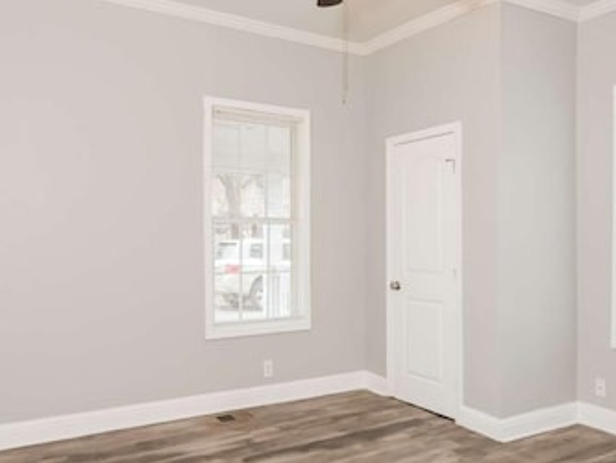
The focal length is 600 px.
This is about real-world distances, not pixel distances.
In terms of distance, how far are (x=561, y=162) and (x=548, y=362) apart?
1403 millimetres

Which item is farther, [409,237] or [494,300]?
[409,237]

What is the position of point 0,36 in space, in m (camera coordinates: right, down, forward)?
(-1.90, -1.21, 3.79)

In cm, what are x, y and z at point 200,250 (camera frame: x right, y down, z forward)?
(-78, 14, 447)

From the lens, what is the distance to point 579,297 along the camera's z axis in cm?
422

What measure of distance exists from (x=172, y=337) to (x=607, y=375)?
3.04 metres

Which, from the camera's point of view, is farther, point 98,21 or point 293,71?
point 293,71

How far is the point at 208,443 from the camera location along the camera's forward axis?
3888 millimetres

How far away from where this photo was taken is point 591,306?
4.15 m

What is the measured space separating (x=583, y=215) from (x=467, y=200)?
0.86m

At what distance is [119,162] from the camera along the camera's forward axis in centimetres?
417

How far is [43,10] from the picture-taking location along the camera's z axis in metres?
3.91

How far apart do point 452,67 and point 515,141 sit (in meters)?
0.75

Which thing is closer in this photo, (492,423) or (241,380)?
(492,423)

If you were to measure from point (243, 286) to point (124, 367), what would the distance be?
106 centimetres

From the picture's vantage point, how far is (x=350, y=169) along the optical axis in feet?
16.9

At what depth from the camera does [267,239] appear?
16.1 feet

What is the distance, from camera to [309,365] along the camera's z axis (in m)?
4.96

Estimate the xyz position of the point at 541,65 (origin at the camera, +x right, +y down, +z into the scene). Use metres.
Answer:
(1.62, -1.15, 4.05)

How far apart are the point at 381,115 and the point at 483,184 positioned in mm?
1339

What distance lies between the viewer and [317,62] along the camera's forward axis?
16.4ft
